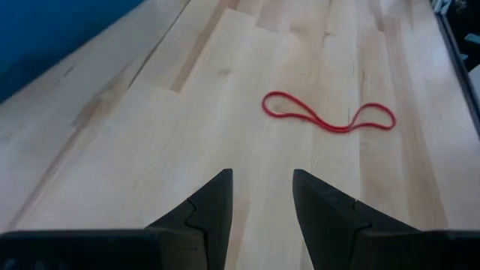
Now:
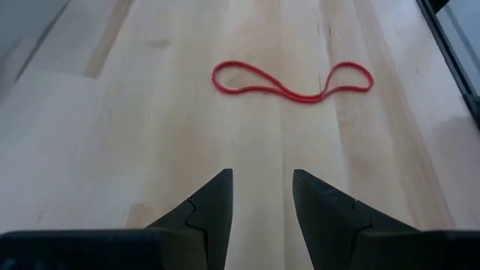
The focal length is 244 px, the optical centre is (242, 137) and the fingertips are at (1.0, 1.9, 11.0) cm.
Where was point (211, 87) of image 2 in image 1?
[261, 110]
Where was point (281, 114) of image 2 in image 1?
[313, 139]
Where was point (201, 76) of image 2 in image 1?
[253, 101]
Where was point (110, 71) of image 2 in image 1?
[188, 89]
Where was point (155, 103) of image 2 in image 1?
[217, 118]
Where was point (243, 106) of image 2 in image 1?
[283, 129]
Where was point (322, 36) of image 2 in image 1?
[355, 78]
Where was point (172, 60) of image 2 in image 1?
[233, 85]
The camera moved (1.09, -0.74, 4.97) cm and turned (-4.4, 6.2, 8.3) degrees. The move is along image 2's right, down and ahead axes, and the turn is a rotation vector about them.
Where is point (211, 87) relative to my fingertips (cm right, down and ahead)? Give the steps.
Match in image 1: (261, 110)
Lens distortion: small
Without the rotation = (261, 110) rotated by (4.4, -6.2, -8.3) degrees = (229, 90)
Parallax in x = 229 − 211 = 18 px
Pixels from centre = 229 − 242 = -13 px
Depth = (focal length × move right − pixels from centre × move ahead) / parallax = (244 × 1.09 − (-13) × 4.97) / 18 = (265.96 − (-64.61)) / 18 = 330.57 / 18 = 18.4 cm
Right of the camera = (x − centre x) × depth / focal length = (211 − 242) × 18.4 / 244 = -2.3 cm
Down from the camera = (y − centre y) × depth / focal length = (87 − 137) × 18.4 / 244 = -3.8 cm
From the fingertips = (right, down, depth) − fingertips = (-2.3, -3.8, 18.4) − (1.0, 1.9, 11.0) = (-3.3, -5.7, 7.4) cm
Would the fingertips close on that exact spot? no
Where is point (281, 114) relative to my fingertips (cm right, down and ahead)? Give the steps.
Match in image 1: (313, 139)
Lens distortion: small
Without the rotation = (313, 139) rotated by (4.4, -6.2, -8.3) degrees = (284, 112)
Parallax in x = 284 − 281 = 3 px, too small to triangulate
Depth by eye ≈ 18.1 cm
Right of the camera = (x − centre x) × depth / focal length = (281 − 242) × 18.1 / 244 = 2.9 cm
Down from the camera = (y − centre y) × depth / focal length = (114 − 137) × 18.1 / 244 = -1.7 cm
From the fingertips = (right, down, depth) − fingertips = (2.9, -1.7, 18.1) − (1.0, 1.9, 11.0) = (1.9, -3.6, 7.1) cm
Would the fingertips close on that exact spot? no
